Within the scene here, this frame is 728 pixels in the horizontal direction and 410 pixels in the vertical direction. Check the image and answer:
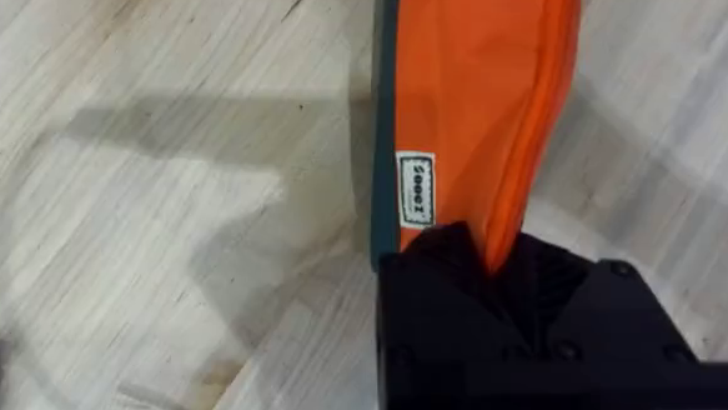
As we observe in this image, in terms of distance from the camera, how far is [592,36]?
284 mm

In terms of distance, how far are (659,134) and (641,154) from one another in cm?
2.0

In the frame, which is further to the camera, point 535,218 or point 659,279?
point 659,279

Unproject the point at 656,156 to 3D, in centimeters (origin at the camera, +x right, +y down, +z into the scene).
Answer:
(19.4, -3.2, 30.0)

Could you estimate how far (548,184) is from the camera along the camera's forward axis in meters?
0.281

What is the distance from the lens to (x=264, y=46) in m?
0.235

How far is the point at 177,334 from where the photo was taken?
0.232m

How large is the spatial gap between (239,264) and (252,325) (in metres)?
0.033

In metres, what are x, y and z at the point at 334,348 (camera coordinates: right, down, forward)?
(-0.016, 0.079, 0.252)

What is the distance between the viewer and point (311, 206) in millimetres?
245

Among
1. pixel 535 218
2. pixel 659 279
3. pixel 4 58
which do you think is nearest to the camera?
pixel 4 58

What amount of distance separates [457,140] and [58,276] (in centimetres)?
19.6

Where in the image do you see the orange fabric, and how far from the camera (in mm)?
[483,121], 179 mm

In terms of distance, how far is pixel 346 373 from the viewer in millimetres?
254

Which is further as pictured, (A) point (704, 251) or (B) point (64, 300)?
(A) point (704, 251)

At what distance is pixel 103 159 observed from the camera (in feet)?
0.721

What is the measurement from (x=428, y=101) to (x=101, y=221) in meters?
0.165

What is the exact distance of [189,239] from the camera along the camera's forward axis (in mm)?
231
